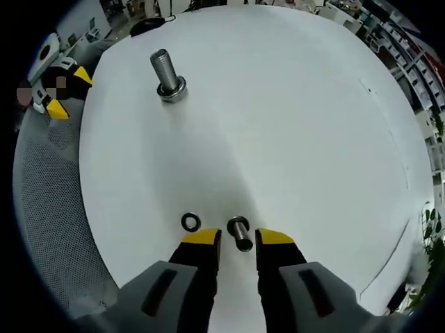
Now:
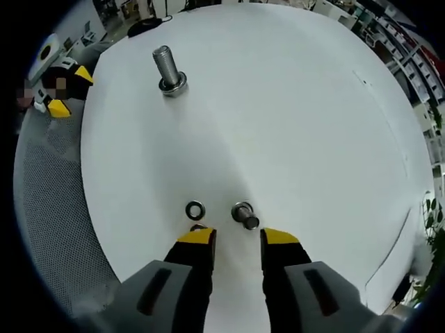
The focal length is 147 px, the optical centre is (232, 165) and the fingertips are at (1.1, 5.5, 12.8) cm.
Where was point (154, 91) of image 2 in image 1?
[153, 96]
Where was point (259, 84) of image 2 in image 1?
[261, 90]
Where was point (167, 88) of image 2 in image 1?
[166, 93]
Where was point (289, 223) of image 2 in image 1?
[287, 224]
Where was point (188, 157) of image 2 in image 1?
[186, 165]
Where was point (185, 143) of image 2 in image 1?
[183, 151]
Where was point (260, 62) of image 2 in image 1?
[264, 66]
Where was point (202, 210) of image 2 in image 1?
[198, 222]
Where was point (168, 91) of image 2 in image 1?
[167, 96]
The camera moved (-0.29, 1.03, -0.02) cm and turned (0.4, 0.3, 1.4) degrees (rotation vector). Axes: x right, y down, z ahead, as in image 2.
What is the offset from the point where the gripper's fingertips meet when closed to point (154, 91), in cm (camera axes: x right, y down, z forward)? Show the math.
Match in image 1: (153, 96)
Lens distortion: too large to triangulate
Estimated depth ≈ 16.6 cm
Right of the camera ≈ -10.8 cm
Down from the camera ≈ -10.4 cm
Offset = (right, down, depth) - fingertips = (-10.8, -10.4, 16.6) - (1.1, 5.5, 12.8) = (-11.9, -15.9, 3.8) cm
Between the fingers? no
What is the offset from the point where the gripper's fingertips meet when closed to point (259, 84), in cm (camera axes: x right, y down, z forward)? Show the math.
Match in image 1: (261, 90)
Lens distortion: too large to triangulate
Estimated depth ≈ 17.1 cm
Right of the camera ≈ 3.5 cm
Down from the camera ≈ -10.8 cm
Offset = (right, down, depth) - fingertips = (3.5, -10.8, 17.1) - (1.1, 5.5, 12.8) = (2.4, -16.3, 4.3) cm
Between the fingers? no
